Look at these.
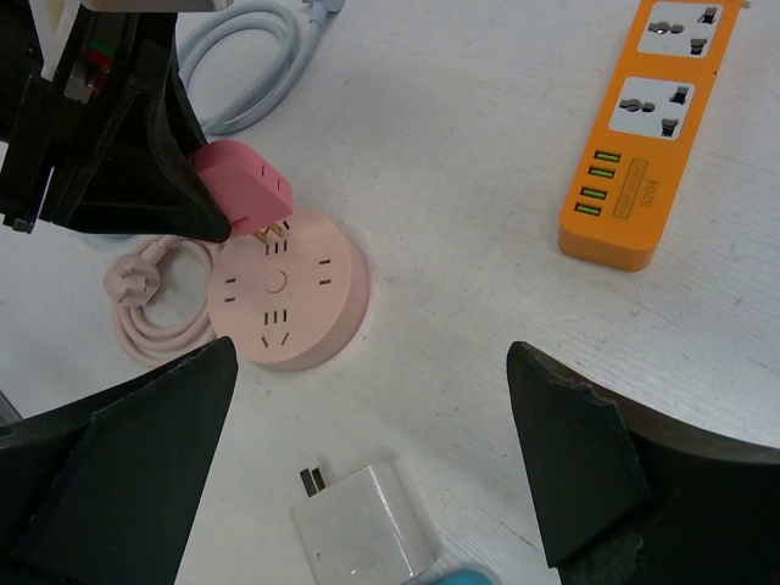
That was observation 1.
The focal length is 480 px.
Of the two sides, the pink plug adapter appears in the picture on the left.
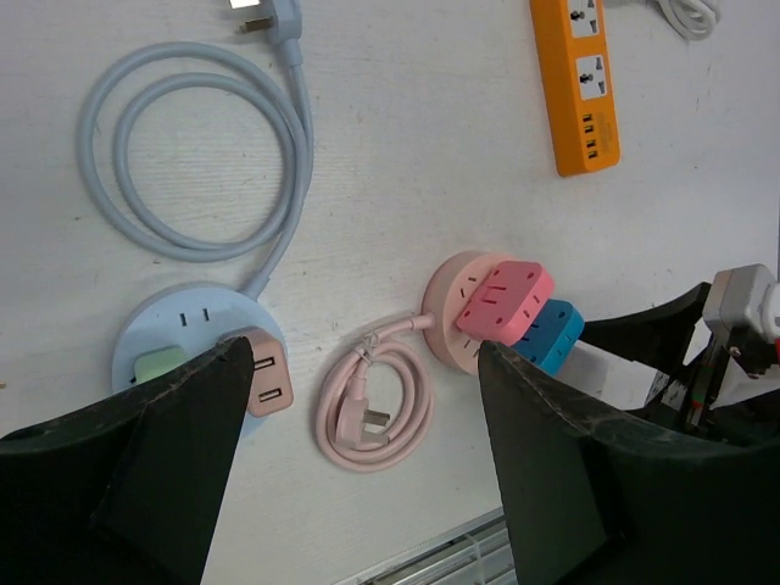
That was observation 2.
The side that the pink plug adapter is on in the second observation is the right.
